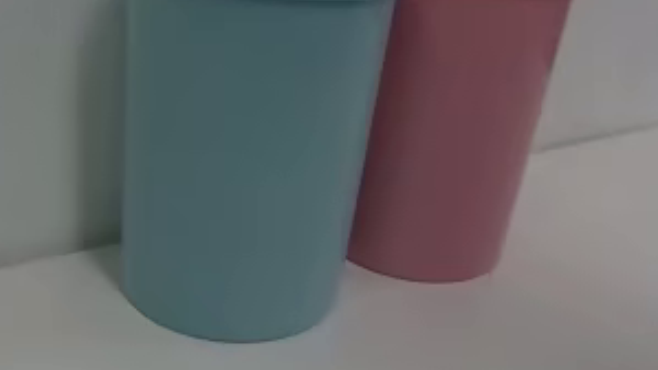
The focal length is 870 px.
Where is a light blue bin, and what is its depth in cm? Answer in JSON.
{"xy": [247, 100], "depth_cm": 47.0}
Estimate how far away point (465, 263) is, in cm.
64.1
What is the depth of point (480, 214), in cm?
62.6
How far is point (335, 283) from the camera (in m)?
0.581
